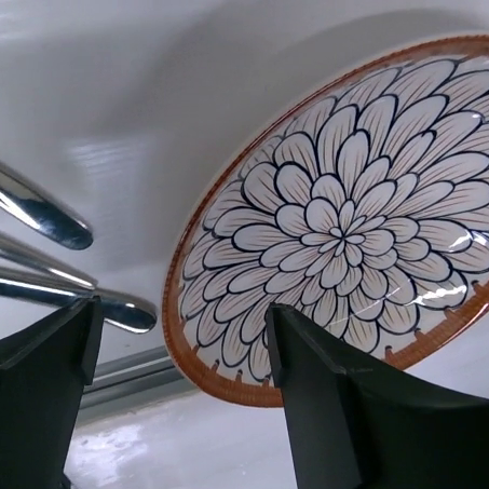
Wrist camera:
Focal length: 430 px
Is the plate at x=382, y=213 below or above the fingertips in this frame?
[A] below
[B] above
[B] above

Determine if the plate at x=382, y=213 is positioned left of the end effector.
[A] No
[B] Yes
[A] No

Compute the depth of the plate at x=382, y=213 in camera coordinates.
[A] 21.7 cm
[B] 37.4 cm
[A] 21.7 cm

